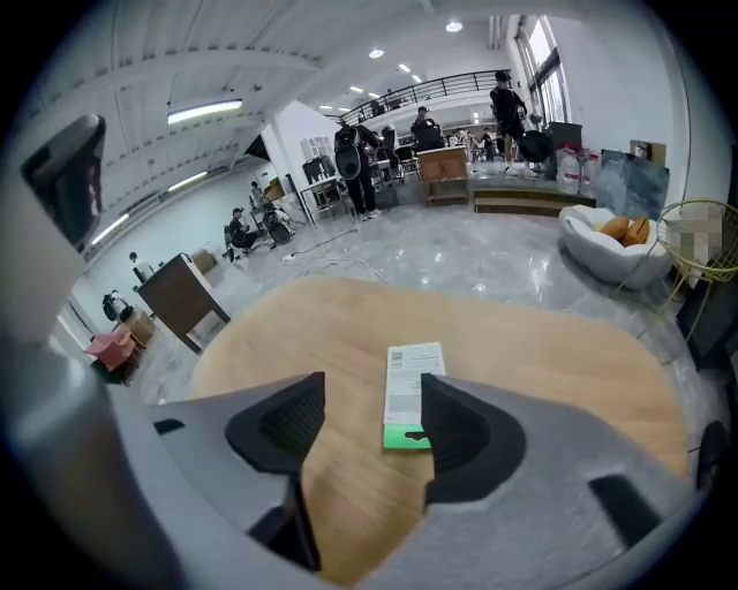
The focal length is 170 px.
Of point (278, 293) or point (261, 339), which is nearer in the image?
point (261, 339)

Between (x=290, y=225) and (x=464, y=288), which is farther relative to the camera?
(x=290, y=225)

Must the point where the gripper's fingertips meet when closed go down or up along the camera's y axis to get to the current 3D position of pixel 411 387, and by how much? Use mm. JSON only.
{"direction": "down", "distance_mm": 72}

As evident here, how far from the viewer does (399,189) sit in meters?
2.696

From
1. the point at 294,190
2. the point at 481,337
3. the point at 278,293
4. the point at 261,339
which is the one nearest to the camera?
the point at 481,337

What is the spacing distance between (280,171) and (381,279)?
14.798ft

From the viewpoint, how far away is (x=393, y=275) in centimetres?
120.3

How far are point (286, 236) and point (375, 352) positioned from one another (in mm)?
3327

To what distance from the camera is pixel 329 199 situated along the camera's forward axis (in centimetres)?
332.7

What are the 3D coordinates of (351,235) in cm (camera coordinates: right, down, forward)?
(-23.9, -67.0, 217.6)

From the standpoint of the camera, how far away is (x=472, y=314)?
26.0 cm

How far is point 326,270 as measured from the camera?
157.2 centimetres

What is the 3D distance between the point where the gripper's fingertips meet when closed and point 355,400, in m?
0.138

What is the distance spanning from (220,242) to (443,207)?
6243 millimetres

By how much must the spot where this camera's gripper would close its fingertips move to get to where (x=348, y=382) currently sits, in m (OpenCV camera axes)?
(-0.023, 0.082, 0.121)

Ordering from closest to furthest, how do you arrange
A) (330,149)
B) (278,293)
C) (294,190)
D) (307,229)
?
1. (278,293)
2. (307,229)
3. (294,190)
4. (330,149)

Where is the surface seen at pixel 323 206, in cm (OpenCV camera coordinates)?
(-103.4, -180.8, 360.6)

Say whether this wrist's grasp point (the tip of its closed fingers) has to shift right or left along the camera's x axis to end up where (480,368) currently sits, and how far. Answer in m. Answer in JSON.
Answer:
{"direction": "right", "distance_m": 0.151}

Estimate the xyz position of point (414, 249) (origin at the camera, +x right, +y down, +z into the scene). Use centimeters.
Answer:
(38.4, -32.4, 143.2)

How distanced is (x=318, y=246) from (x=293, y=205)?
2267 mm

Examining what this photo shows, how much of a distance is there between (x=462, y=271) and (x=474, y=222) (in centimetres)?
88.1

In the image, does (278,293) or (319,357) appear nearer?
(319,357)

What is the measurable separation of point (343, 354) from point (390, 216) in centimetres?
246.5

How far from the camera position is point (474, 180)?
6.430 feet

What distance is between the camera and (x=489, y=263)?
101.6 cm

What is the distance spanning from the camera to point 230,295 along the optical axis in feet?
6.134

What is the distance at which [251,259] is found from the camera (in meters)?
2.931
